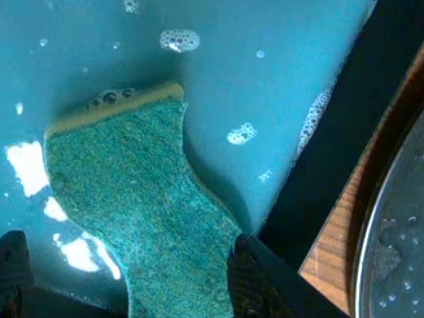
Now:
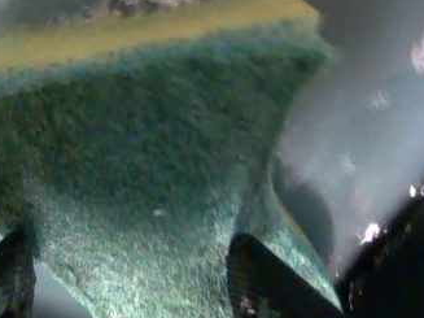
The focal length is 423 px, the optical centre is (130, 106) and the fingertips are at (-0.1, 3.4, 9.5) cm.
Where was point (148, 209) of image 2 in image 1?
[128, 181]
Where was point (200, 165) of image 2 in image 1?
[146, 159]
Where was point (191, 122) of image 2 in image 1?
[138, 140]
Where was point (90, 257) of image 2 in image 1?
[107, 219]
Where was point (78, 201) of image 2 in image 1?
[98, 183]
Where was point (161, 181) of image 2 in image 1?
[131, 167]
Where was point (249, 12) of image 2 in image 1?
[157, 94]
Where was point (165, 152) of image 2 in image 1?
[130, 153]
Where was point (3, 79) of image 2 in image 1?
[64, 134]
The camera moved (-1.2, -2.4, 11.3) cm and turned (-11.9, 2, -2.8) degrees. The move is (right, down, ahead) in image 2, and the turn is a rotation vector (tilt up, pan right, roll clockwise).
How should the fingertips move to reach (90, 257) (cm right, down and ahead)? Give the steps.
Match in image 1: (107, 219)
Lens distortion: small
Corrected for the turn = (107, 219) rotated by (11.9, -2, 2.8) degrees = (90, 127)
Shift in y = 127 - 257 = -130 px
Pixels from centre = 127 - 106 = 21 px
Depth = (focal length * move down - pixels from centre * move ahead) / shift = (423 * (-2.4) - 21 * 11.3) / (-130) = (-1015.2 - 237.3) / (-130) = -1252.5 / (-130) = 9.6 cm
Right of the camera = (x - centre x) * depth / focal length = (90 - 130) * 9.6 / 423 = -0.9 cm
Down from the camera = (y - centre y) * depth / focal length = (257 - 106) * 9.6 / 423 = 3.4 cm
Offset = (right, down, depth) - fingertips = (-0.9, 3.4, 9.6) - (-0.1, 3.4, 9.5) = (-0.8, 0.0, 0.1) cm
Between the fingers? yes
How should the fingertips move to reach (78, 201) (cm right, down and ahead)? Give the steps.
Match in image 1: (98, 183)
Lens distortion: small
Corrected for the turn = (98, 183) rotated by (11.9, -2, 2.8) degrees = (82, 92)
Shift in y = 92 - 201 = -109 px
Pixels from centre = 92 - 106 = -14 px
Depth = (focal length * move down - pixels from centre * move ahead) / shift = (423 * (-2.4) - (-14) * 11.3) / (-109) = (-1015.2 - (-158.2)) / (-109) = -857 / (-109) = 7.9 cm
Right of the camera = (x - centre x) * depth / focal length = (78 - 130) * 7.9 / 423 = -1.0 cm
Down from the camera = (y - centre y) * depth / focal length = (201 - 106) * 7.9 / 423 = 1.8 cm
Offset = (right, down, depth) - fingertips = (-1.0, 1.8, 7.9) - (-0.1, 3.4, 9.5) = (-0.9, -1.6, -1.6) cm
Between the fingers? no
